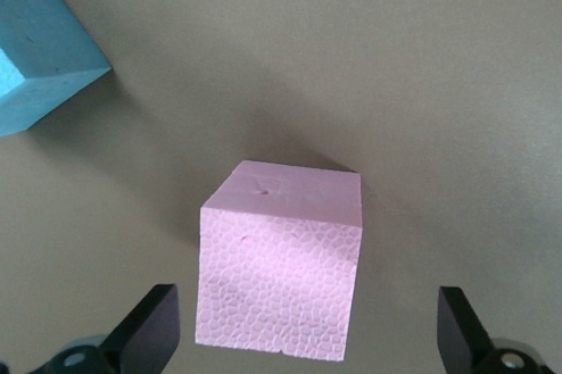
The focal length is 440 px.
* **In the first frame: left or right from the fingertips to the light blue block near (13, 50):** left
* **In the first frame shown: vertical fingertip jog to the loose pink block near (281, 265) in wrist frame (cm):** 1.6 up
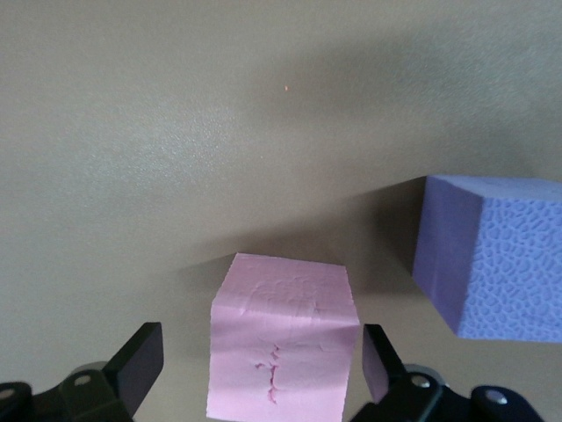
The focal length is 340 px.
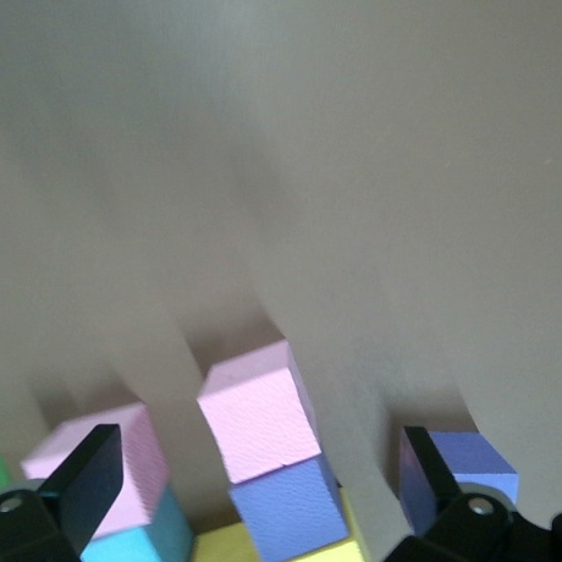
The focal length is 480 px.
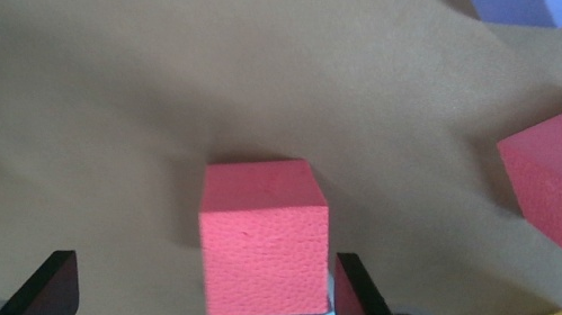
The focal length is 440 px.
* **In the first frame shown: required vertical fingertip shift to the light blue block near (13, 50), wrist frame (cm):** 9.7 up
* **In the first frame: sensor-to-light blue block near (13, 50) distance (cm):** 15.9
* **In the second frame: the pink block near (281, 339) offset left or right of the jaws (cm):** 0.9 right
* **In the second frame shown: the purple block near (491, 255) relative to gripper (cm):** 9.0 right, 4.9 up, 3.0 back
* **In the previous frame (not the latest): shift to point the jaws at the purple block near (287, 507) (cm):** 0.8 right, 9.8 down
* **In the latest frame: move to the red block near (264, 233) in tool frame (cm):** 2.4 right, 0.3 up, 3.8 forward
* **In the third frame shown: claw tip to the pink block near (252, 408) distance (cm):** 12.7
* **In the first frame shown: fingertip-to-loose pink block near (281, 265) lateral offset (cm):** 1.0 left
